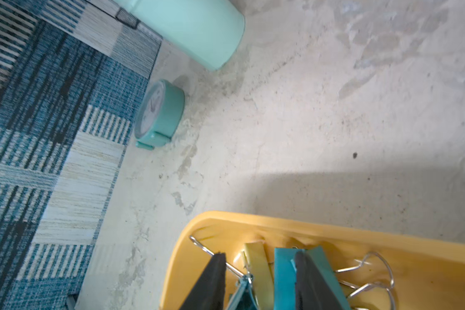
With respect to the fingers, the small round teal clock is located on the left.
Projected onto the approach axis, the distance from the fingertips to the small round teal clock comes to 294mm.
